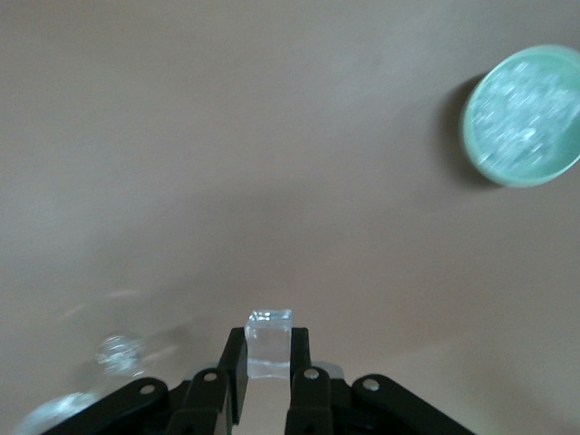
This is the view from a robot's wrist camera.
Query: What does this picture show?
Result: A black two-fingered gripper has a clear block between its fingers above a plain grayish-beige surface, with a pale green bowl of clear, shiny pieces at the upper right and other clear, shiny items at the lower left.
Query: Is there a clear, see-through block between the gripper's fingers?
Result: Yes, a clear block sits between the two fingers.
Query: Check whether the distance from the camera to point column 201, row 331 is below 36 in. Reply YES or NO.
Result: YES
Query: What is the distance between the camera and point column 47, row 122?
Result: approx. 16.7 in
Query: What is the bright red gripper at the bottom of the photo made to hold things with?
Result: The gripper is black, not bright red, and it has two fingers for holding things.
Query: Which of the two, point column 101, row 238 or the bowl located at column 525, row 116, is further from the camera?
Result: point column 101, row 238
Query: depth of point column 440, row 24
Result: approx. 15.3 in
